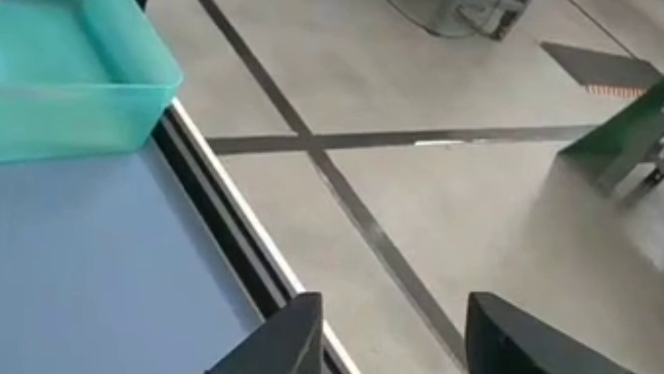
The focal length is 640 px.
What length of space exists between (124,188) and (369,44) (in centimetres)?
256.0

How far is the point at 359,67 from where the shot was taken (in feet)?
8.860

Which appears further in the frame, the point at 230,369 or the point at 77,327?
the point at 77,327

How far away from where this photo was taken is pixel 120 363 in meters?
0.344

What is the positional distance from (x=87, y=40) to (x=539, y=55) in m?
3.601

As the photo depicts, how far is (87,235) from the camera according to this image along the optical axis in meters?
0.397

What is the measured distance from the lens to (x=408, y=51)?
3008mm

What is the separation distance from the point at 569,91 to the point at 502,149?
1.109 meters

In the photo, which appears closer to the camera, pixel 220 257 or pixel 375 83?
pixel 220 257

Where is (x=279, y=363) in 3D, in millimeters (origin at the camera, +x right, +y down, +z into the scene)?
(-6, 22, 77)

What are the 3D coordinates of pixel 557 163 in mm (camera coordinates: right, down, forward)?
(1015, -105, 2851)

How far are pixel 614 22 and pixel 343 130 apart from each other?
3609mm

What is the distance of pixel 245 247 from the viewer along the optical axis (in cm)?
42.5

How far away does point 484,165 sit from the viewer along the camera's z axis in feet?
8.365

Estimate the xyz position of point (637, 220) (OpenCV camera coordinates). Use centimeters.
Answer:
(135.9, 14.8, 278.8)

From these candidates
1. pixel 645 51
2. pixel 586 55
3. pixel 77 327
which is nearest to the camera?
pixel 77 327

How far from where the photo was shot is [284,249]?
68.07 inches

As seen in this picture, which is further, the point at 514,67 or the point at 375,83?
the point at 514,67

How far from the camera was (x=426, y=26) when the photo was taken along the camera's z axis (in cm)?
334.0

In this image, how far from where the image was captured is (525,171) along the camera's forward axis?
267.4 centimetres

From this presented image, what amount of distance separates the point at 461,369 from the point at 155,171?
1395mm

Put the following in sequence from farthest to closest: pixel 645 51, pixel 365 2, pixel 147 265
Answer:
pixel 645 51 → pixel 365 2 → pixel 147 265

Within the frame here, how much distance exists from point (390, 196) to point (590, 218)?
1015 millimetres
